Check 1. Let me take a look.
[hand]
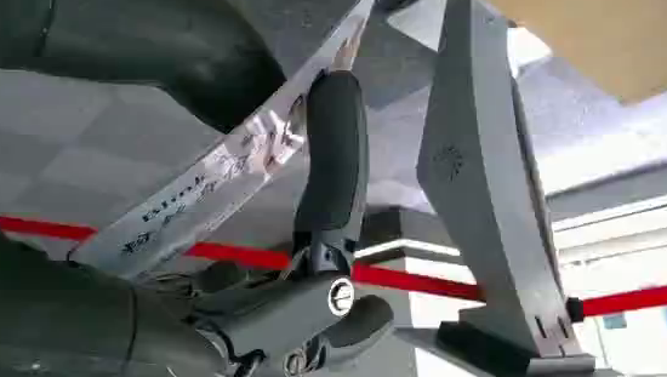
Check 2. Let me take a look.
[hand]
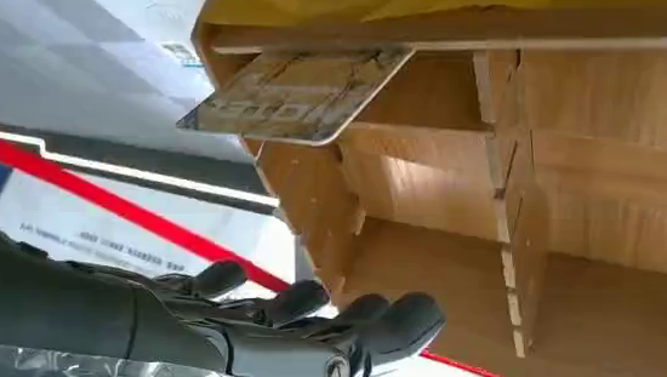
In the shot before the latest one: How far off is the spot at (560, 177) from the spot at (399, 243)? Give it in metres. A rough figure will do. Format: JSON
{"answer_m": 1.0}
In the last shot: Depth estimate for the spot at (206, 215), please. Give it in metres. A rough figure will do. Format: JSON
{"answer_m": 3.7}
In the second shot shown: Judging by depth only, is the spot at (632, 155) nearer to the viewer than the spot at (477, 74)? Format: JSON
{"answer": false}
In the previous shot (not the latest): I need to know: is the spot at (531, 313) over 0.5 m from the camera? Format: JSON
{"answer": true}
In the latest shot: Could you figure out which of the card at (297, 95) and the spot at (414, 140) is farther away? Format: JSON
{"answer": "spot at (414, 140)"}
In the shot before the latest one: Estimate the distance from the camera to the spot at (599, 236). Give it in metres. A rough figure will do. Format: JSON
{"answer_m": 3.4}
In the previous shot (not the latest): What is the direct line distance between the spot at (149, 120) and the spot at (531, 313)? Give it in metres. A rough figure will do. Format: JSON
{"answer_m": 1.7}
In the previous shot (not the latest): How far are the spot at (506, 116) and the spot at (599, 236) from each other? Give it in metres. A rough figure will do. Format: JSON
{"answer_m": 2.4}
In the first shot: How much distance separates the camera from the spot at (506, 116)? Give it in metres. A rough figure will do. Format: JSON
{"answer_m": 1.4}
